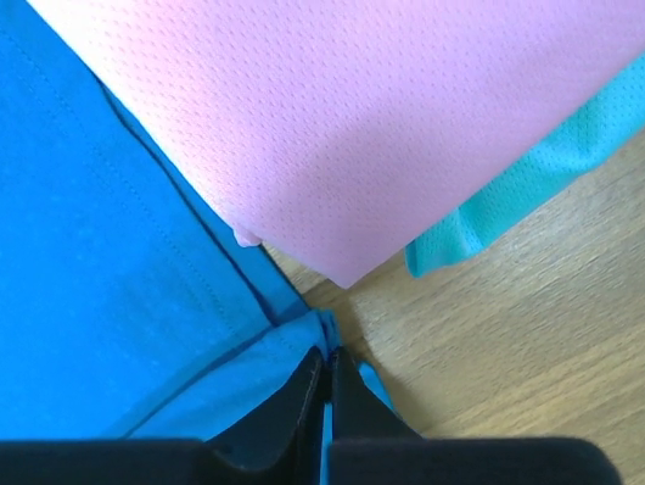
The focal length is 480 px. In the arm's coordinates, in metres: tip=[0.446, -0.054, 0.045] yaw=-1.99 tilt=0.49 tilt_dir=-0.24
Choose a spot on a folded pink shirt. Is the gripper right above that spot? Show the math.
Folded pink shirt: pixel (369, 110)
Spot straight below the gripper: (337, 321)
Error right in the image ≈ 0.016 m
Error up in the image ≈ 0.073 m
Image right, in the arm's axes = (cos(yaw), sin(yaw)) = (cos(-1.99), sin(-1.99)) = (-0.407, -0.913)
Image up, in the arm's axes = (-sin(yaw), cos(yaw)) = (0.913, -0.407)
Move = error right · image right + error up · image up = 0.016 · (-0.407, -0.913) + 0.073 · (0.913, -0.407) = (0.060, -0.044) m
Goal = tip + move = (0.446, -0.054) + (0.060, -0.044) = (0.506, -0.098) m
Length of the move = √(0.060² + (-0.044)²) = 0.074 m
Lined up (within 0.02 m)? 0.074 ≥ 0.02, so no
